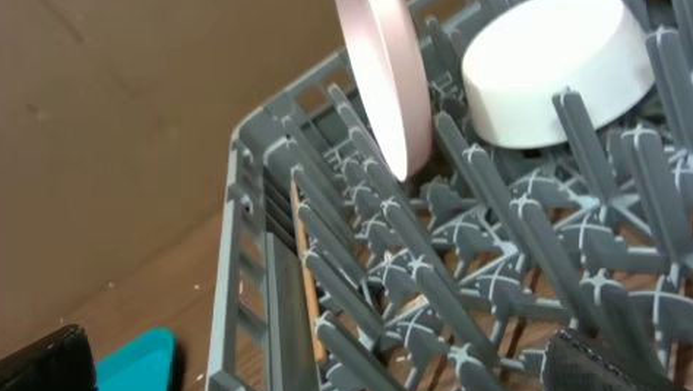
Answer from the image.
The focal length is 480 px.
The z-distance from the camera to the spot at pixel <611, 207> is 27.2 cm.
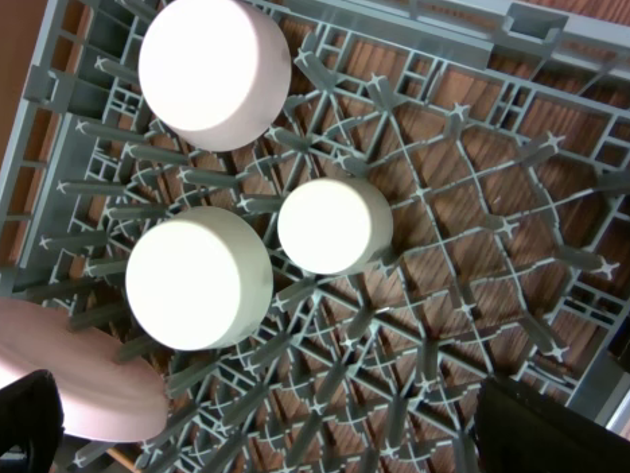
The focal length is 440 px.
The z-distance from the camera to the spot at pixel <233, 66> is 30.0 cm.
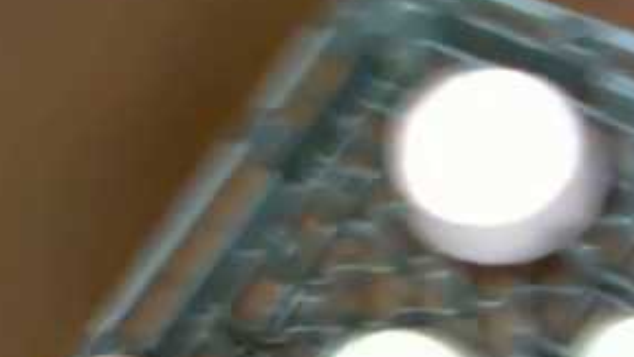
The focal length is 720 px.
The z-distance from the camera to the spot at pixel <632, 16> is 52.5 cm.
